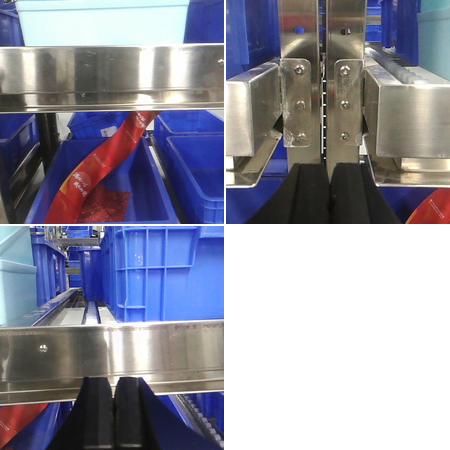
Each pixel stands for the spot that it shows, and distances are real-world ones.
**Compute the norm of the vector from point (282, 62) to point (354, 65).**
8.8cm.

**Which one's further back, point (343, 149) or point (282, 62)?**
Point (343, 149).

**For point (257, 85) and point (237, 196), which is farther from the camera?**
Point (237, 196).

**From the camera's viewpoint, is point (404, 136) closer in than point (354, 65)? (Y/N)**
Y.

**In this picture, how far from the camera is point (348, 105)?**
37.3cm.

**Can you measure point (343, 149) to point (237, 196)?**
57.2cm.

